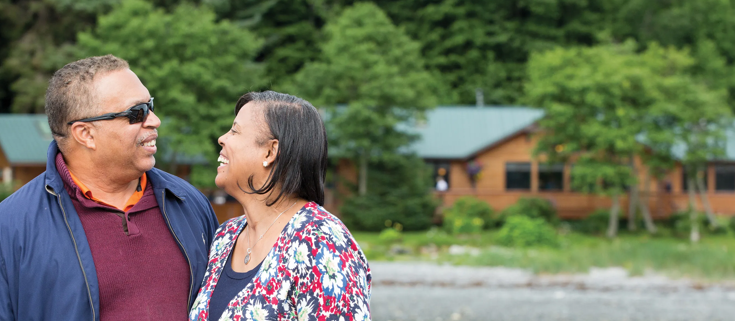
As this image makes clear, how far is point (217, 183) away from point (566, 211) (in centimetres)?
2891

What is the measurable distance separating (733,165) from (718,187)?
0.88 m

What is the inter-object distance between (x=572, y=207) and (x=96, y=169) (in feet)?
95.7

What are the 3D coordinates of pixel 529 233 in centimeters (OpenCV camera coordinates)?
(424, 192, 2598)

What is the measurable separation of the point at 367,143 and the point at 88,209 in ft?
84.1

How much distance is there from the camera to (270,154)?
304 cm

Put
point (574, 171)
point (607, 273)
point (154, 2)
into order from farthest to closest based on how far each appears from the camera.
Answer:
point (154, 2)
point (574, 171)
point (607, 273)

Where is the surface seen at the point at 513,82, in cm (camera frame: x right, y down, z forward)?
(611, -327, 4169)

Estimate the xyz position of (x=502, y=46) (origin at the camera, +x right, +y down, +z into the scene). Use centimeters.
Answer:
(587, -497, 4305)

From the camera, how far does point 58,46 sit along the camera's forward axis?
36149 mm

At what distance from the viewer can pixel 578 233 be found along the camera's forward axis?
28768mm

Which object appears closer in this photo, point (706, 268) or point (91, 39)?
point (706, 268)

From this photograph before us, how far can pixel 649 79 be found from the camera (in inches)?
1111

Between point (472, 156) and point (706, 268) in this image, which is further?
point (472, 156)

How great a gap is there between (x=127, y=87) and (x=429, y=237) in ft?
78.4

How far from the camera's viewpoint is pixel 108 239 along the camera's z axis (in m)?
3.07

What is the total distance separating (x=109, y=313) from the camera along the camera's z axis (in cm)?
304

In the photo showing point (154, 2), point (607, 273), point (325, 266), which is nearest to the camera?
point (325, 266)

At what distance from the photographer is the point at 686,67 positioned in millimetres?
35279

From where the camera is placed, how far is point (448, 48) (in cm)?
4281

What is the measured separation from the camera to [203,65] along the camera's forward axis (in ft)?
94.0

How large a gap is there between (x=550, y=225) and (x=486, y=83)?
13.8 metres
